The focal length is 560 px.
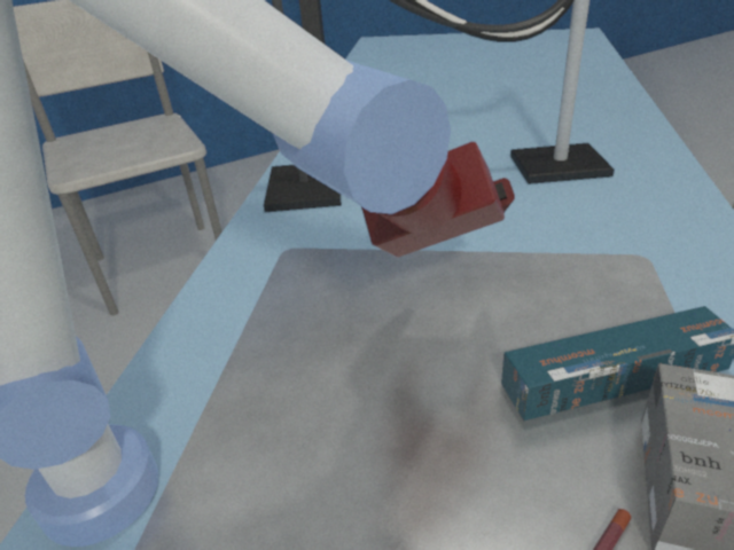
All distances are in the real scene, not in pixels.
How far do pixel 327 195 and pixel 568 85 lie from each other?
361 mm

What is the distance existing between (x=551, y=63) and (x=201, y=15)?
1.204 m

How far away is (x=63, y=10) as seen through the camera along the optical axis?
167.1 centimetres

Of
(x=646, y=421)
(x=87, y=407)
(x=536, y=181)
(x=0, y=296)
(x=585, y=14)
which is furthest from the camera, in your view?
(x=536, y=181)

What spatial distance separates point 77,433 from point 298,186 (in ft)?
1.722

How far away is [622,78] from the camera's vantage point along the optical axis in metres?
1.159

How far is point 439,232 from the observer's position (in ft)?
1.451

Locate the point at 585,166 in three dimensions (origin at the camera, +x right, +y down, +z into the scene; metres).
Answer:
(0.312, -0.155, 0.805)

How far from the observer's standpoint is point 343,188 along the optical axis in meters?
0.271

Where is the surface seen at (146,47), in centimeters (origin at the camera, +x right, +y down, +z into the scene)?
(-10.2, -10.5, 25.9)

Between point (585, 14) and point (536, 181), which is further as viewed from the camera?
point (536, 181)

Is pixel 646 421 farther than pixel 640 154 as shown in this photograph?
No

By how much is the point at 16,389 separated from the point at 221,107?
2.458 meters

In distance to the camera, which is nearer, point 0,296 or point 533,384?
point 0,296

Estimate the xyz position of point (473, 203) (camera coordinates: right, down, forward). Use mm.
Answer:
(77, -52, 409)

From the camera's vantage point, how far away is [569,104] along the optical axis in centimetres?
77.9

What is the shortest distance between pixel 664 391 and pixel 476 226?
181 mm

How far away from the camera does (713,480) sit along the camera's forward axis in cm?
33.6

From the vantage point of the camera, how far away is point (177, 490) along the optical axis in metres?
0.431

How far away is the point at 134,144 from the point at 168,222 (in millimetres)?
582

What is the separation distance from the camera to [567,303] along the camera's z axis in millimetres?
581

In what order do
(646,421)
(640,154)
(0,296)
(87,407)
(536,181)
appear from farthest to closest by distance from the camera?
(640,154) > (536,181) > (646,421) > (87,407) > (0,296)

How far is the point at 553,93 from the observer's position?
43.88 inches
